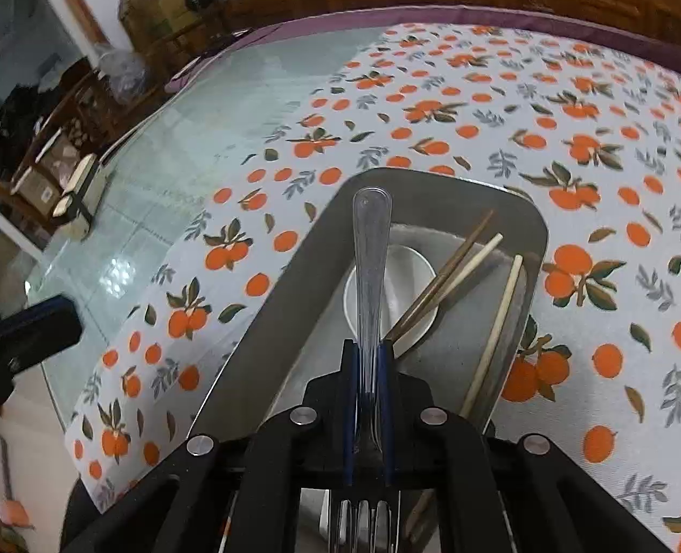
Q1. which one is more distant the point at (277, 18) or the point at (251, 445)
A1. point at (277, 18)

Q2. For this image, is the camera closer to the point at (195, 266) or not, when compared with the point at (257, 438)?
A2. No

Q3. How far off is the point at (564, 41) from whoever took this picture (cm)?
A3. 32.5

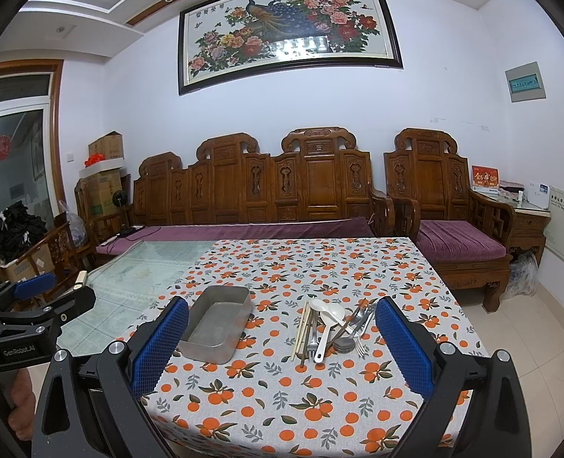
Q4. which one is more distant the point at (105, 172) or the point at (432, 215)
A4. point at (105, 172)

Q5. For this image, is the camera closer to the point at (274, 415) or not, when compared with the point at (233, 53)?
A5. Yes

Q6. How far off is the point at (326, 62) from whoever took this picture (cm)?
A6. 133.9

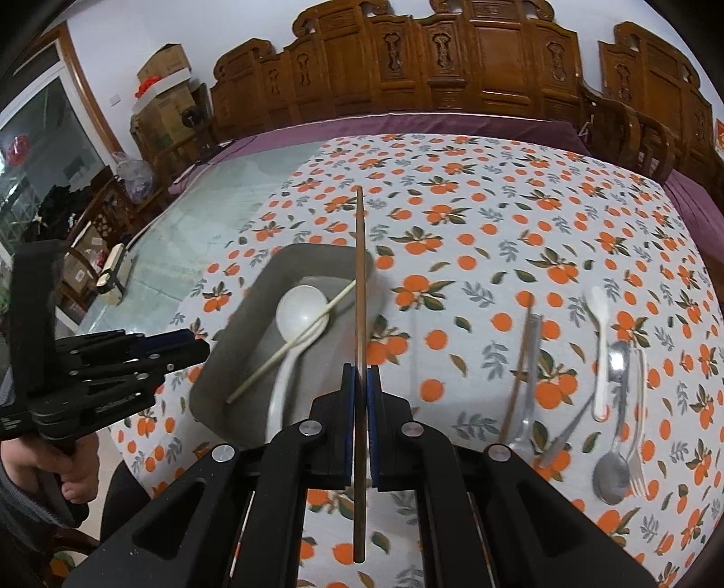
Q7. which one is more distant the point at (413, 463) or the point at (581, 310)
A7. point at (581, 310)

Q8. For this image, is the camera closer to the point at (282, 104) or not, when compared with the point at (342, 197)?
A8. No

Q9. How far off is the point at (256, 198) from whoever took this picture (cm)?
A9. 53.2

